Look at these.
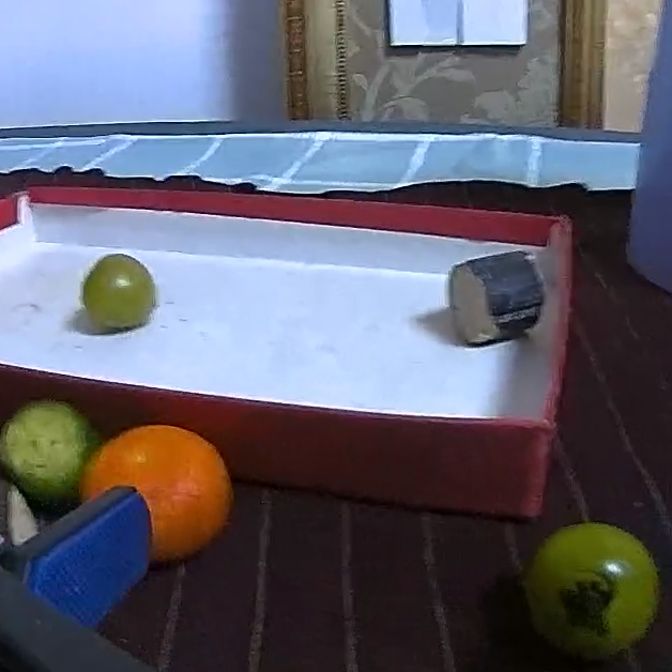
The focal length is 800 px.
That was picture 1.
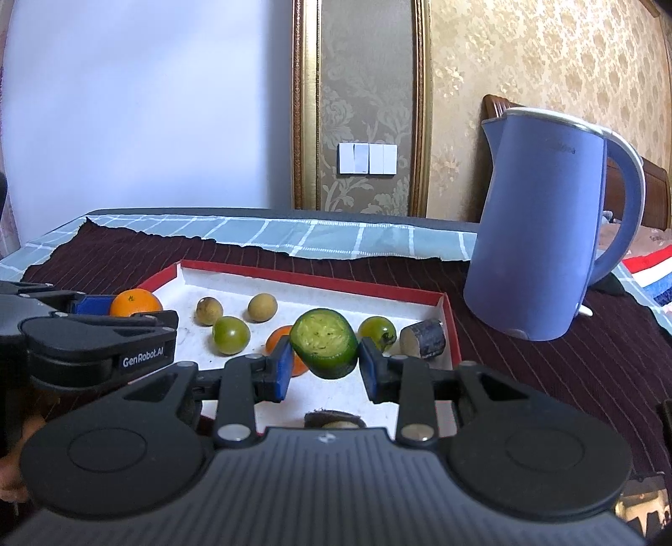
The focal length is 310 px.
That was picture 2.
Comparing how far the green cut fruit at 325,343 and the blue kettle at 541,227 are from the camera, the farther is the blue kettle.
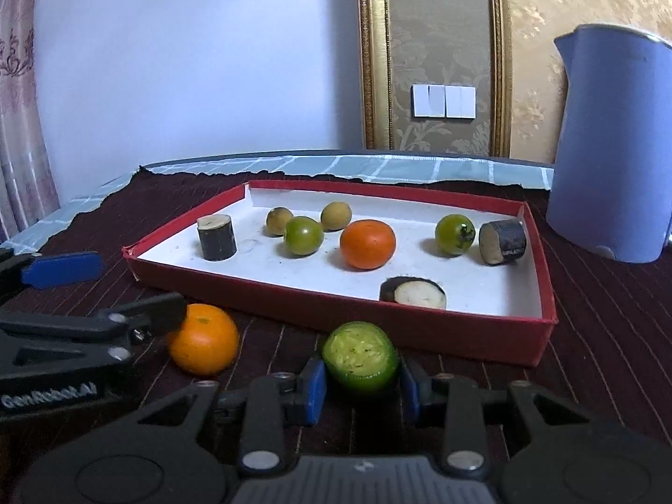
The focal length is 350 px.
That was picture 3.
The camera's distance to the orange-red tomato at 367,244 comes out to 25.7 centimetres.
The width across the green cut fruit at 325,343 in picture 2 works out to 2.6 centimetres.
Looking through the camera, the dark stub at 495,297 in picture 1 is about 31.4 centimetres away.
